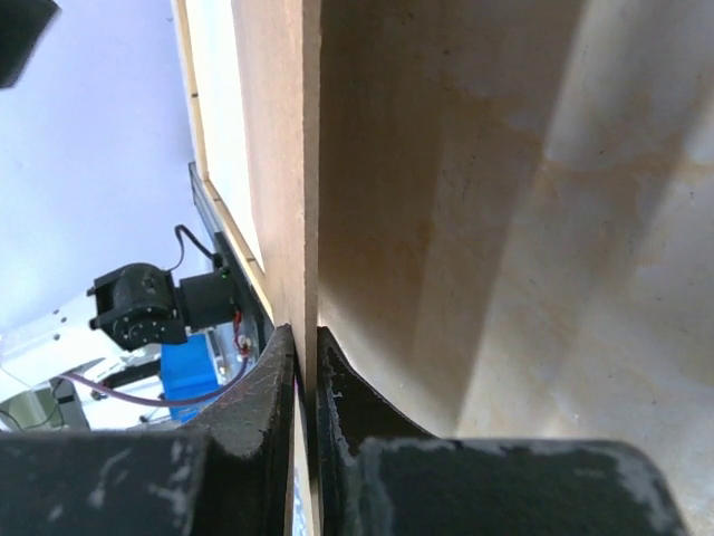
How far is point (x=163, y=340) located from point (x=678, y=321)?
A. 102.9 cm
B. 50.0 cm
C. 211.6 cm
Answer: B
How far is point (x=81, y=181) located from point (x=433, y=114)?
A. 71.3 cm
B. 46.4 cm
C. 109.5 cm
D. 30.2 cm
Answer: A
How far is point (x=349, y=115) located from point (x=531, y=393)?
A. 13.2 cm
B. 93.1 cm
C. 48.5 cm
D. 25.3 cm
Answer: A
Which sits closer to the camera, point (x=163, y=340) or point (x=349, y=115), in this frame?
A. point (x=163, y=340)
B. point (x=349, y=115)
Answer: B
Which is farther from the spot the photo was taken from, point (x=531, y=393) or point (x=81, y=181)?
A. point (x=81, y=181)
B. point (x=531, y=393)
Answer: A
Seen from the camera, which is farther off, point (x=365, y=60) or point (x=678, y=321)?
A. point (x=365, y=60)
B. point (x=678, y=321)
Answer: A
